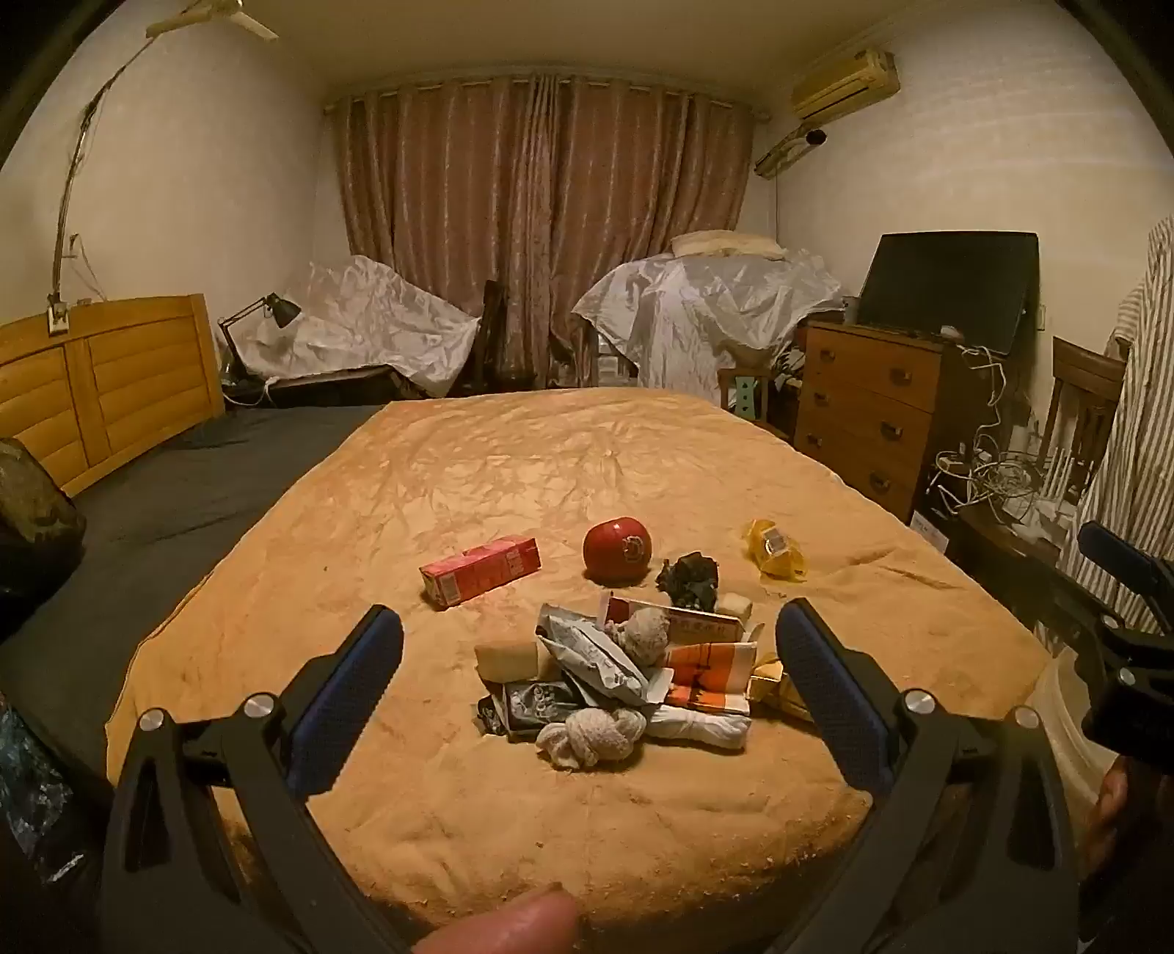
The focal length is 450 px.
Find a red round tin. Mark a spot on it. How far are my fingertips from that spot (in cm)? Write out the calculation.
Where the fingertips would meet: pixel (590, 603), depth ≈ 13.1 cm
Red round tin: pixel (618, 551), depth ≈ 47.0 cm
Ahead = object depth - fingertip depth = 47.0 - 13.1 = 33.9 cm
Right of the fingertips ≈ 2.9 cm
Down from the fingertips ≈ 3.4 cm
Distance = √(ahead² + right² + down²) = √(33.9² + 2.9² + 3.4²) = 34.2 cm
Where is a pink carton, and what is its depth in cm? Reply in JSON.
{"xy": [481, 569], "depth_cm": 46.9}
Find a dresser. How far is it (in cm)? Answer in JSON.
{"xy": [870, 397], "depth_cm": 133.7}
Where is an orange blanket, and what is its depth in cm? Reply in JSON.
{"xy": [551, 470], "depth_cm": 83.1}
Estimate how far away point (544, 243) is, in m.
2.285
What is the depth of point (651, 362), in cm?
202.4
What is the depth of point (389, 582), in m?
0.481
